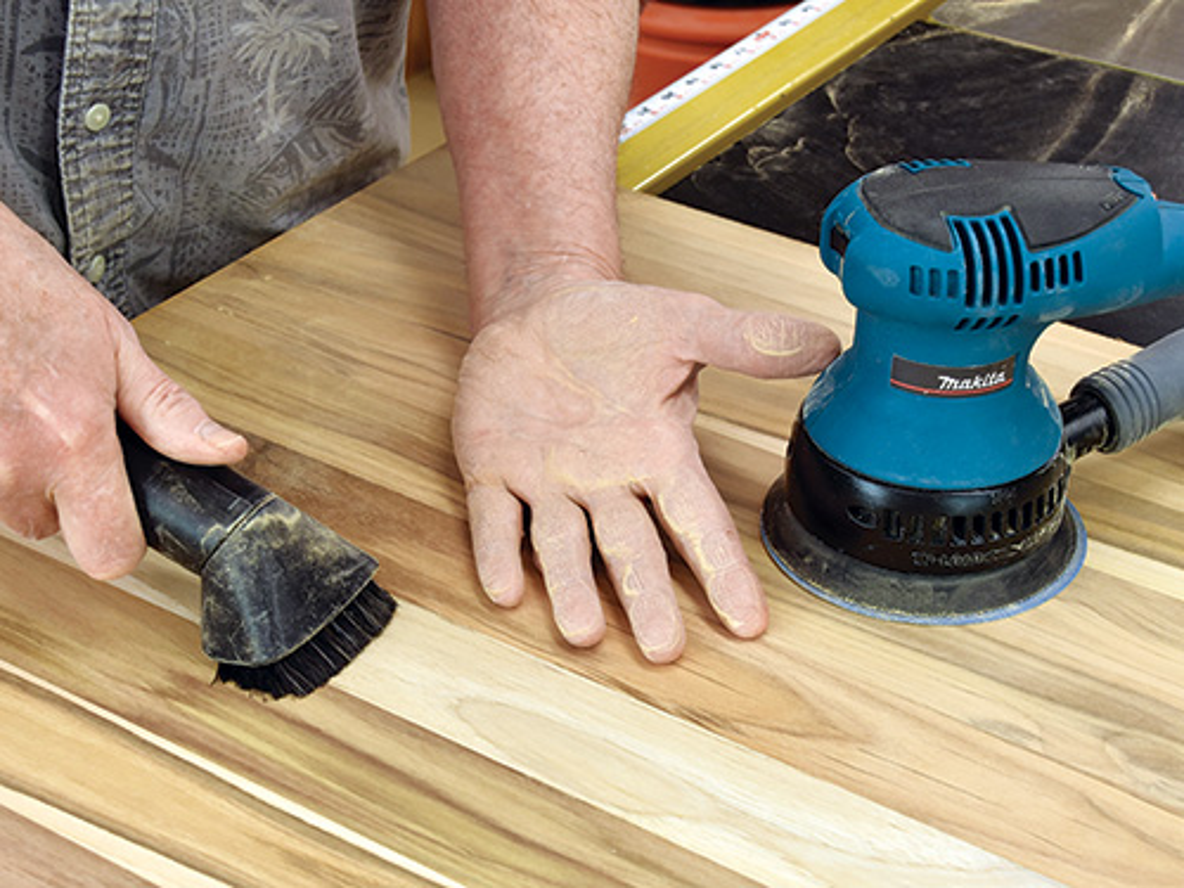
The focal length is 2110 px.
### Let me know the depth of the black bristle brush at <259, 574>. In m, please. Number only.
0.74

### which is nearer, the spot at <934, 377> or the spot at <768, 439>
spot at <934, 377>

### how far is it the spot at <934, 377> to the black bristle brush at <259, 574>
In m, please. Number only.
0.25

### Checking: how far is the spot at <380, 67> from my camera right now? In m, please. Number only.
1.07

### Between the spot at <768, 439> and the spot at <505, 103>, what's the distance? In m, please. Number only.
0.21

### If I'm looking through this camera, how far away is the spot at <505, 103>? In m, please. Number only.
0.96

